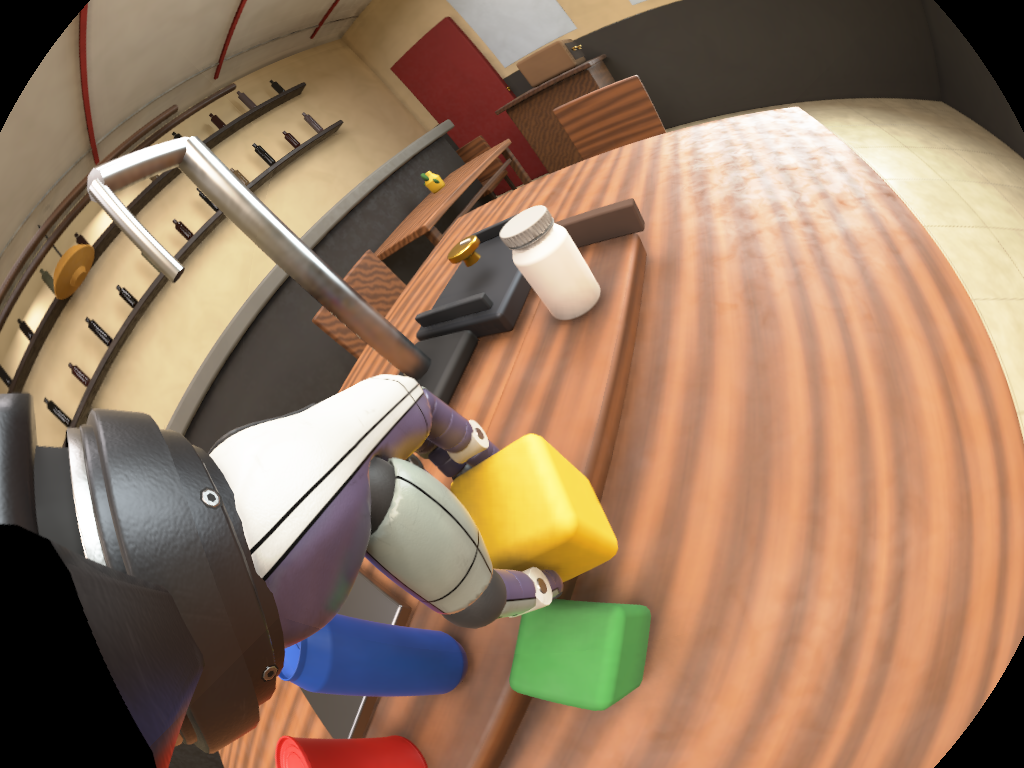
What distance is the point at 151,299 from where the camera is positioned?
1.41 meters

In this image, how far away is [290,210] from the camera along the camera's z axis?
230.7 cm

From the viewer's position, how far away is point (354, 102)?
2641mm

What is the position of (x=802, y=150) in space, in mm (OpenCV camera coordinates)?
(479, -385, 326)

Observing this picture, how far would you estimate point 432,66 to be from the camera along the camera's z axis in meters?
2.57

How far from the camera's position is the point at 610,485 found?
10.32 inches

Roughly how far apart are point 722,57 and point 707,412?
12.382 feet

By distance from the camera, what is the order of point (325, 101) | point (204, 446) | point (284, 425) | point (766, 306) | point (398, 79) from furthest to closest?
point (398, 79)
point (325, 101)
point (204, 446)
point (766, 306)
point (284, 425)

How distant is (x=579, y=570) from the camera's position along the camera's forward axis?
150 mm

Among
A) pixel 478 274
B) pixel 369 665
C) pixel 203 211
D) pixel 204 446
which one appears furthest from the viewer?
pixel 203 211

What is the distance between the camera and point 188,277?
5.493 feet

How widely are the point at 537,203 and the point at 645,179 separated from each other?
28.6 centimetres

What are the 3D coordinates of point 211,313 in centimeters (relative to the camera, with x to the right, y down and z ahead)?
(-225.9, -53.0, 185.2)

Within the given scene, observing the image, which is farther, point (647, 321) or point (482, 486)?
point (647, 321)

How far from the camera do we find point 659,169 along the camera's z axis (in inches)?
20.61

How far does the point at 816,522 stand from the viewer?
0.15m

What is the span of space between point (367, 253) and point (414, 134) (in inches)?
124.14

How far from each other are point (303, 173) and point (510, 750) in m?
3.67

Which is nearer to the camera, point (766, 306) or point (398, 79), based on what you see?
point (766, 306)

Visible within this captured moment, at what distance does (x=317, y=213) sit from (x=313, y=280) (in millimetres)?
3002

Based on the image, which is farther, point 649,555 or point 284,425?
point 649,555

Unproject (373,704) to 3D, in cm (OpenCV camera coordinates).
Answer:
(-14.5, 33.6, 22.8)

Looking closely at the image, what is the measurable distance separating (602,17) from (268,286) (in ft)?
11.69
